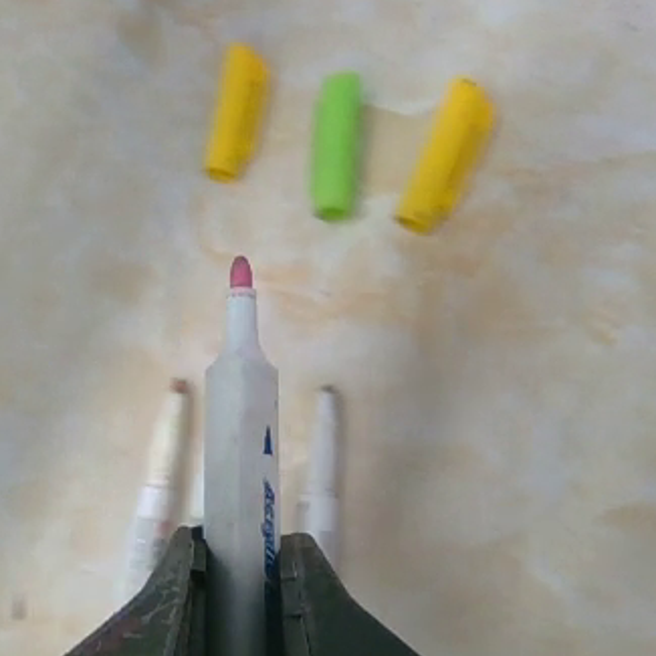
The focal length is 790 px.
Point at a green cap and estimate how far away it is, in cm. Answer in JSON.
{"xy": [336, 160], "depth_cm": 22.6}
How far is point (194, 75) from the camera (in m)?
0.26
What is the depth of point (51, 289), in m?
0.27
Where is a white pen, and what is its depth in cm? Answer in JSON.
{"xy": [160, 493], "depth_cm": 23.1}
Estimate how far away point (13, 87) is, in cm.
29.6
